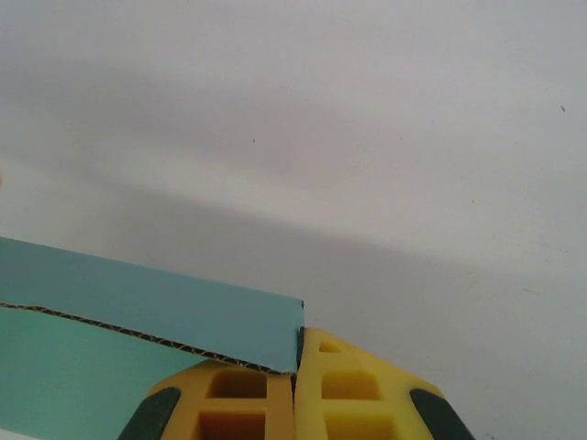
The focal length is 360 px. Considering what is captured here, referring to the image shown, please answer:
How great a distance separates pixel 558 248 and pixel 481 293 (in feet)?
0.188

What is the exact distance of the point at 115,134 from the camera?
0.281 metres

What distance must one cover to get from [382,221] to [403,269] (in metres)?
0.034

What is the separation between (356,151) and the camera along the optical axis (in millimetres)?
256

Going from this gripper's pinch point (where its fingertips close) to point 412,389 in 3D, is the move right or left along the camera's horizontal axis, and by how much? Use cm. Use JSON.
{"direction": "right", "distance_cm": 2.0}

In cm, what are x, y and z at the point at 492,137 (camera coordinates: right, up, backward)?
(14.1, 5.9, -25.4)

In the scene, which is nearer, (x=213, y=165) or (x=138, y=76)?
(x=213, y=165)

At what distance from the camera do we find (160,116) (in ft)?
0.938

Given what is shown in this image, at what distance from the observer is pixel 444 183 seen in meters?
0.239

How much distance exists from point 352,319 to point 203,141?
16.9 cm

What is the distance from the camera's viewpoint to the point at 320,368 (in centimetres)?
7.2

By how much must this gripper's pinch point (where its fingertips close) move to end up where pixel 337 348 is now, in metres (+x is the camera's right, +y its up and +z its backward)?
(0.009, 0.006, 0.011)

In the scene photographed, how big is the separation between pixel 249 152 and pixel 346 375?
212 mm

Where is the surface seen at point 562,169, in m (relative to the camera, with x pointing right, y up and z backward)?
(0.179, 0.034, -0.237)

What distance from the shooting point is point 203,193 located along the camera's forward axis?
0.248m

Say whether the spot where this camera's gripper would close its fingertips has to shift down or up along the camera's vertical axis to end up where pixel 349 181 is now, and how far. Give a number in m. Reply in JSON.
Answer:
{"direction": "up", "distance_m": 0.061}

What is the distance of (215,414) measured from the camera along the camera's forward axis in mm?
59

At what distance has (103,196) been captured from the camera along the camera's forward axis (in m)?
0.254

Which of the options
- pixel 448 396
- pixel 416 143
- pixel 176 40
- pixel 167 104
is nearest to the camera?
pixel 448 396

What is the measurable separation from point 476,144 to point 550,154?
0.049m

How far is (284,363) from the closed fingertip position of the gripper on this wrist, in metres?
0.021

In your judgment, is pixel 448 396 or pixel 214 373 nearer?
pixel 214 373

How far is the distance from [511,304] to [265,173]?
172 millimetres

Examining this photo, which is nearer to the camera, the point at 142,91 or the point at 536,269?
the point at 536,269

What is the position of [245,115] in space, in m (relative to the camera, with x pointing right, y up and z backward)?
(-0.039, 0.082, -0.280)

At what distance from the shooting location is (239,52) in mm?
315

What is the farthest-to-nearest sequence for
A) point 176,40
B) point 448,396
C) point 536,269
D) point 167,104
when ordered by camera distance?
point 176,40 → point 167,104 → point 536,269 → point 448,396
